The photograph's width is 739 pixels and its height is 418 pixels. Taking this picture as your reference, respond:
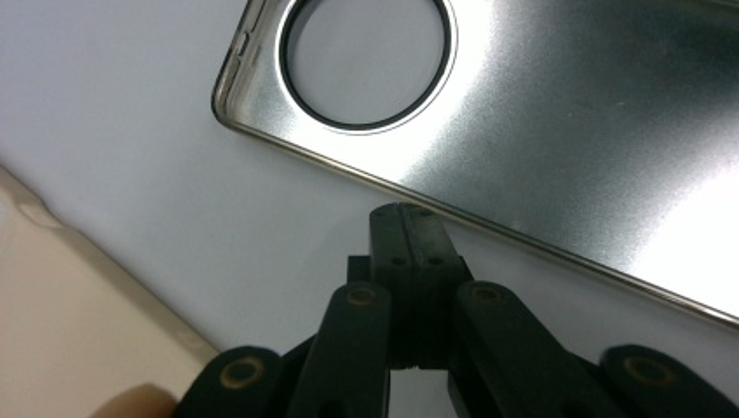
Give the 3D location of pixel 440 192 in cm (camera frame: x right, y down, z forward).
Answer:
(2.1, -0.5, 11.2)

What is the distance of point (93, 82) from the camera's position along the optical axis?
14.5cm

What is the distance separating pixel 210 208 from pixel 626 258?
127 millimetres

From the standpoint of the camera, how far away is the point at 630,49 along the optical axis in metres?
0.102

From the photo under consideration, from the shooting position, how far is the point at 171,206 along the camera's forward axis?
5.23 inches

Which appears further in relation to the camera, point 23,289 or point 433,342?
point 23,289

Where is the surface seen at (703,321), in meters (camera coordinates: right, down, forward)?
(0.084, 0.028, 0.095)

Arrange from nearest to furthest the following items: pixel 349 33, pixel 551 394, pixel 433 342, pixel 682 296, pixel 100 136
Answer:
pixel 551 394, pixel 433 342, pixel 682 296, pixel 349 33, pixel 100 136

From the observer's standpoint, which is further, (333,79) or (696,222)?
(333,79)

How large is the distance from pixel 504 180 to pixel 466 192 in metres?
0.011

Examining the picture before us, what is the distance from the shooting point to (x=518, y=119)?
0.108m

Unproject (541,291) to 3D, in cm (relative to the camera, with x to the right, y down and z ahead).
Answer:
(4.7, 2.3, 10.4)

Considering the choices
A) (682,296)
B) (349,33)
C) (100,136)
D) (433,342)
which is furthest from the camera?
(100,136)

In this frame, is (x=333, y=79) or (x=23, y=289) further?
(x=23, y=289)

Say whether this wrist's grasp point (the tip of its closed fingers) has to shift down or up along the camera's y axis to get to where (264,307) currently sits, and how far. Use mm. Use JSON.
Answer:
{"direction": "down", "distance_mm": 24}

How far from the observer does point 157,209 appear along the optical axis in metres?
0.134

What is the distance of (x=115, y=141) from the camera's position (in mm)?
140

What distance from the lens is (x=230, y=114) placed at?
0.129 m

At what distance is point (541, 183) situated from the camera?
0.346 ft

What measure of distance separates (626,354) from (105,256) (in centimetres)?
15.4

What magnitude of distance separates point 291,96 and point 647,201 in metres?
0.108

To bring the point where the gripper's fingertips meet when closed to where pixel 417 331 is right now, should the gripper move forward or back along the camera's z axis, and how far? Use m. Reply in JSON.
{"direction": "back", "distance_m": 0.044}

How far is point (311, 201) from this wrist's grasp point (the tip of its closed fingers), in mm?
31

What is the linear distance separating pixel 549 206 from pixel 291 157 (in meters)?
0.079

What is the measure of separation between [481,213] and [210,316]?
94 mm

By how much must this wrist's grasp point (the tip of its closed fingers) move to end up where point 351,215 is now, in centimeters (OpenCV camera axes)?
(-1.5, -0.6, 0.4)

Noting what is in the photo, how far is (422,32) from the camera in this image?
11.6cm
